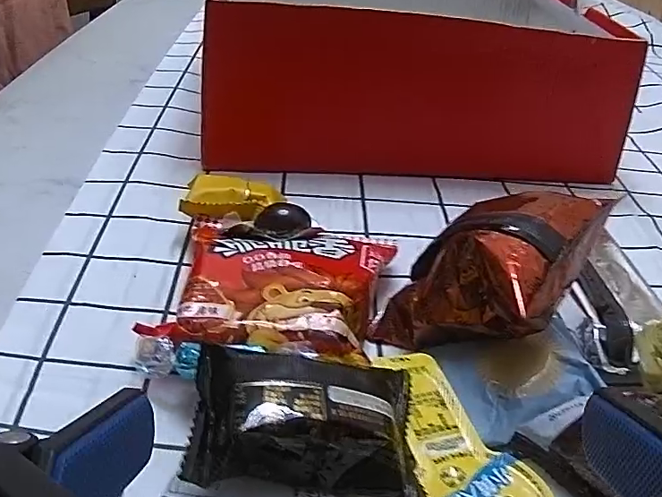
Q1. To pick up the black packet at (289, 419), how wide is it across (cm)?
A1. 4.1 centimeters

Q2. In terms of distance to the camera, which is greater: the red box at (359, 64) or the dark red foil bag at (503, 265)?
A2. the red box

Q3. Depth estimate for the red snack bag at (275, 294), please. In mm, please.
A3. 258 millimeters

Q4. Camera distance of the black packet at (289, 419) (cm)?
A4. 18.4 centimeters

